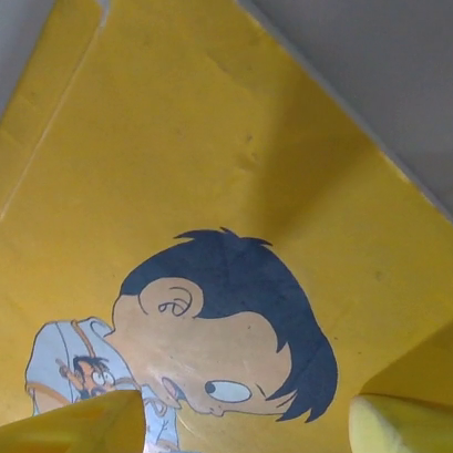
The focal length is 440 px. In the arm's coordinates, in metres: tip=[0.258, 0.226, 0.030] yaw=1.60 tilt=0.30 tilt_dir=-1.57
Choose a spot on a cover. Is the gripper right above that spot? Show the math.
Cover: at (226, 213)
Where the gripper would land: (260, 392)
Offset right in the image ≈ -0.009 m
Offset up in the image ≈ 0.042 m
Image right, in the arm's axes = (cos(yaw), sin(yaw)) = (cos(1.60), sin(1.60)) = (-0.029, 1.000)
Image up, in the arm's axes = (-sin(yaw), cos(yaw)) = (-1.000, -0.029)
Move = offset right * image right + offset up * image up = -0.009 * (-0.029, 1.000) + 0.042 * (-1.000, -0.029) = (-0.042, -0.010) m
New position = tip + move = (0.258, 0.226) + (-0.042, -0.010) = (0.216, 0.216) m
Length of the move = sqrt((-0.042)^2 + (-0.010)^2) = 0.043 m
Lined up (within 0.02 m)? 0.043 >= 0.02, so no
